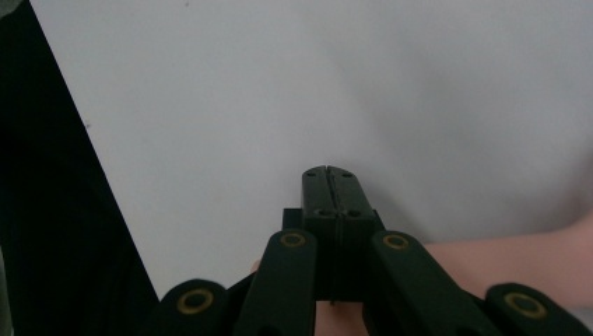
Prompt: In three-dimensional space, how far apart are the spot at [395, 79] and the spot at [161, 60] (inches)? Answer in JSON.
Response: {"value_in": 4.2}

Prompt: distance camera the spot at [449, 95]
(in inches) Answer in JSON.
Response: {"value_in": 4.6}

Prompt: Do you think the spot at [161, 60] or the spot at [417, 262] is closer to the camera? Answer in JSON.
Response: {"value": "spot at [417, 262]"}

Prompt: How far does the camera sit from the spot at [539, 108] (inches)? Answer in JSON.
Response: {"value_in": 4.4}

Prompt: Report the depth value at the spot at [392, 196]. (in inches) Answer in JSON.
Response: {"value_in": 4.5}

